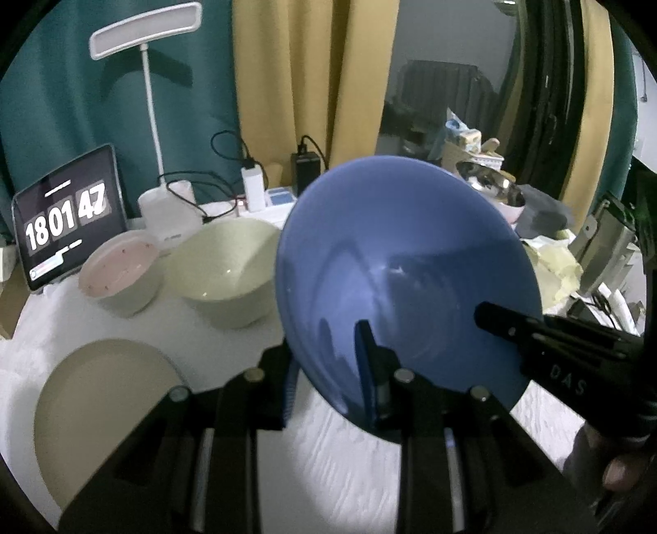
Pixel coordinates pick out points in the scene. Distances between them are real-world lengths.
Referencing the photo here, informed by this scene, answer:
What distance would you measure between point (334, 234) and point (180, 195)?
279 mm

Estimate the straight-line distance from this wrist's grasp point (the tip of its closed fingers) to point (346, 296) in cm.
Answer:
4.8

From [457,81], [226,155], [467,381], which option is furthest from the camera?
[457,81]

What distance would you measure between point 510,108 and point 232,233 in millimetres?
1285

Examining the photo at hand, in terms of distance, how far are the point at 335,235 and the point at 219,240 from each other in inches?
6.16

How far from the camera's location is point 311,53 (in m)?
0.279

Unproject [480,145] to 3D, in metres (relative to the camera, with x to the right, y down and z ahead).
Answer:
(0.284, -0.221, 0.366)

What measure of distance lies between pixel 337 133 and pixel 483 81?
0.942 m

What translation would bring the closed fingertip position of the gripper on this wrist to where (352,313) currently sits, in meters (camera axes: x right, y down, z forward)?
(0.018, -0.001, 0.042)

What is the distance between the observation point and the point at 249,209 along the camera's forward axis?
0.348 metres

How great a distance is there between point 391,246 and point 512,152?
1.099 metres

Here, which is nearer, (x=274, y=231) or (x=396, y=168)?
(x=396, y=168)

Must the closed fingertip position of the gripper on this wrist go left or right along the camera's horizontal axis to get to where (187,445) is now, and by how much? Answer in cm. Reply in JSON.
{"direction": "left", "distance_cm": 4.1}

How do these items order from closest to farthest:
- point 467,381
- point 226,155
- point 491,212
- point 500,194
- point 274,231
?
point 467,381
point 491,212
point 274,231
point 500,194
point 226,155

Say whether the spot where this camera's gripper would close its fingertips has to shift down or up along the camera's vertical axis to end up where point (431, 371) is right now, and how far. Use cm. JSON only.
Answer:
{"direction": "down", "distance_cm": 3.7}

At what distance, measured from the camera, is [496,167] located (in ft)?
1.219

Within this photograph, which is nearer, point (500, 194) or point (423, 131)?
point (500, 194)

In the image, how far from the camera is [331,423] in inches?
6.61

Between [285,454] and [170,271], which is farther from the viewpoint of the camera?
[170,271]

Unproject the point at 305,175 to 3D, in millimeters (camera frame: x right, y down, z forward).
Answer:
(-31, -132, 357)

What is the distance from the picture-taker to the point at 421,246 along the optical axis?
0.190m

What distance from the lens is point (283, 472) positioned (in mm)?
135

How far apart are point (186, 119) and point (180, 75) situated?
0.266ft

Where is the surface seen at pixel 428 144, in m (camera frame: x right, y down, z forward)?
(0.343, -0.407, 0.734)

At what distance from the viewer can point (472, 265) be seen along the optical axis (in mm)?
172

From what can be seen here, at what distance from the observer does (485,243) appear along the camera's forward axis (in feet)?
0.532

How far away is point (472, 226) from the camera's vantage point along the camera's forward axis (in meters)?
0.167
